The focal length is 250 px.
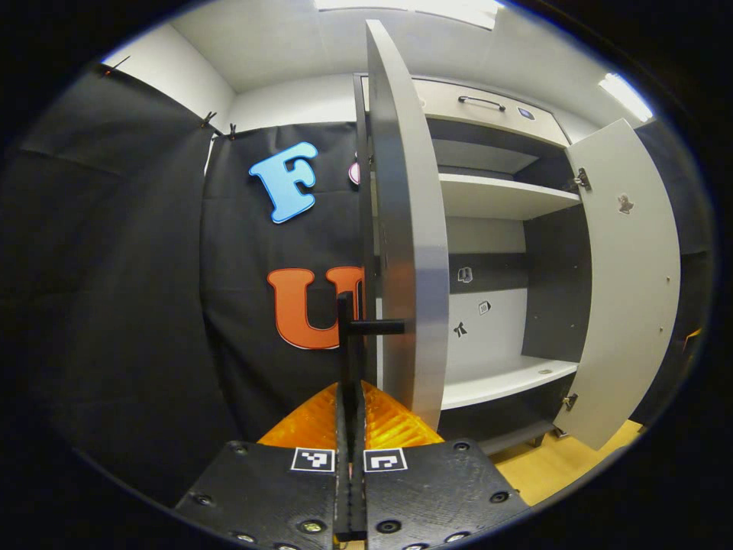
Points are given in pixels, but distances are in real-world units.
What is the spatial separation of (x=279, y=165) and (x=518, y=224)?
81.8 centimetres

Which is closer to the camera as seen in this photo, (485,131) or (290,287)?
(485,131)

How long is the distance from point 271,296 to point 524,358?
2.649 ft

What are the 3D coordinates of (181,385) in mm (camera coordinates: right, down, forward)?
(-549, 375, 502)

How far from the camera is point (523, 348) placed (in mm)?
618

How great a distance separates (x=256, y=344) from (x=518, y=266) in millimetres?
861

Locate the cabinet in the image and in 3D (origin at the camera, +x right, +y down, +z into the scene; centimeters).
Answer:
(503,196), at (27.1, -17.5, 40.5)

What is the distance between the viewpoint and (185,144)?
548 millimetres

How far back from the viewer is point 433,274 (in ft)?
0.31

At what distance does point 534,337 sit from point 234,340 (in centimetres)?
93.5

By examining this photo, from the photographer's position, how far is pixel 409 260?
0.10 metres

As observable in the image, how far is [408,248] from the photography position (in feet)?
0.35

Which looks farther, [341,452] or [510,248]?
[510,248]

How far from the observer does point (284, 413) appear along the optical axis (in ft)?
2.31

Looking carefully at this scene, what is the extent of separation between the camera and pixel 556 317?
0.48 m

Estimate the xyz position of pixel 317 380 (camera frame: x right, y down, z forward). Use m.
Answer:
(-0.158, 0.389, 0.719)

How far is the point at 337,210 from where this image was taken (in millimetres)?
752

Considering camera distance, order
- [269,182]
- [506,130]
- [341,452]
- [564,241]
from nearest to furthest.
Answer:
[341,452]
[506,130]
[564,241]
[269,182]
